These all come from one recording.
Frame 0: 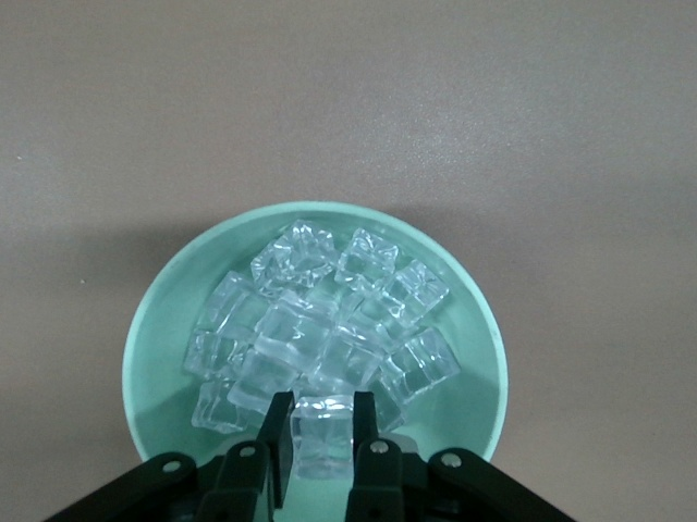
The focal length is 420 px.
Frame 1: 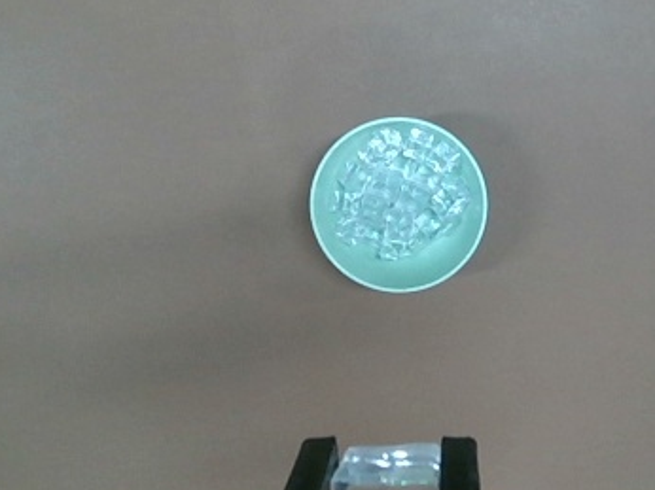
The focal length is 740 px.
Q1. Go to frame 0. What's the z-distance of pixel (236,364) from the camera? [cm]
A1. I'd say 17.1 centimetres.

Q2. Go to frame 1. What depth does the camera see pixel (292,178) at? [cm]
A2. Depth: 61.3 centimetres.

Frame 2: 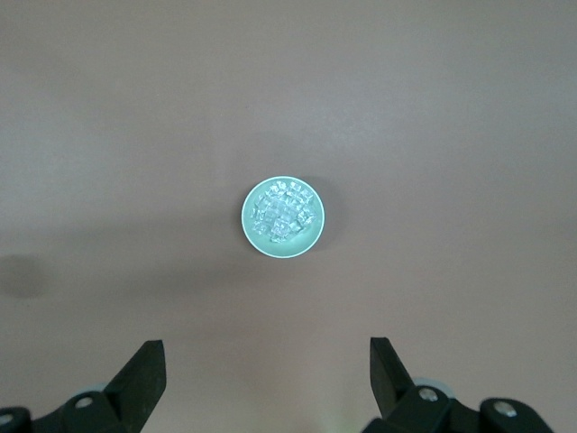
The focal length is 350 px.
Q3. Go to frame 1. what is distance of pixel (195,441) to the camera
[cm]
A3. It's about 67.4 centimetres away.

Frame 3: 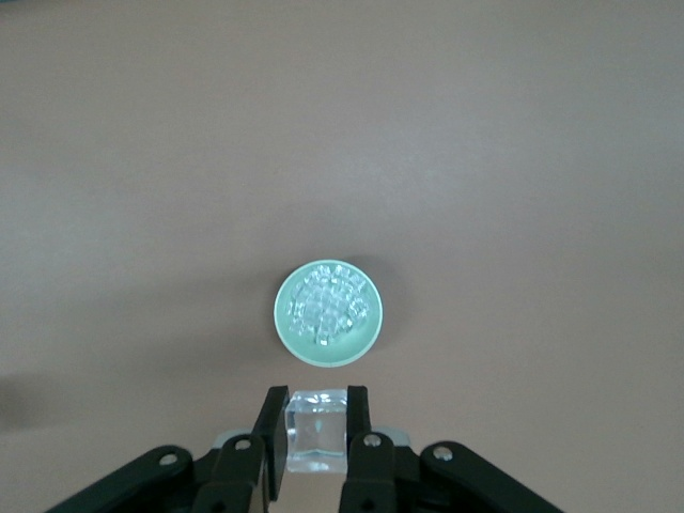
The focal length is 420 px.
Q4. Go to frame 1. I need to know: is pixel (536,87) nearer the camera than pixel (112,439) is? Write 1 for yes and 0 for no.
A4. 1

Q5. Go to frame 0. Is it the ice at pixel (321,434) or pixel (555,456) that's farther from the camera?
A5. Pixel (555,456) is the farther one.

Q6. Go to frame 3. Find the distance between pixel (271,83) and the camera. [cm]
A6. 53.6 centimetres from the camera.

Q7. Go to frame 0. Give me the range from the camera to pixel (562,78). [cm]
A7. About 18.2 centimetres.

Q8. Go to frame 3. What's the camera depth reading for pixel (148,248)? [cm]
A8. It's 55.6 centimetres away.

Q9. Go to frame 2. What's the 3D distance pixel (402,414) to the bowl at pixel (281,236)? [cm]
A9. Close to 50.5 centimetres.

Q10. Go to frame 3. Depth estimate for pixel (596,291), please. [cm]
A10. Close to 56.5 centimetres.

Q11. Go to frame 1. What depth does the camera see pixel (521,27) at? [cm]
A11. Its depth is about 56.2 centimetres.

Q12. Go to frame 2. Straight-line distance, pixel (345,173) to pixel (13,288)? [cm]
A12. Estimated: 64.3 centimetres.

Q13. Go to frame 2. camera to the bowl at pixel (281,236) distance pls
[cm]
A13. 59.8 centimetres from the camera.

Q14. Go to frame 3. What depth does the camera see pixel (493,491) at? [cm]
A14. 9.4 centimetres.

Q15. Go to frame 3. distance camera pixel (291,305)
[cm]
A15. That's 53.3 centimetres.

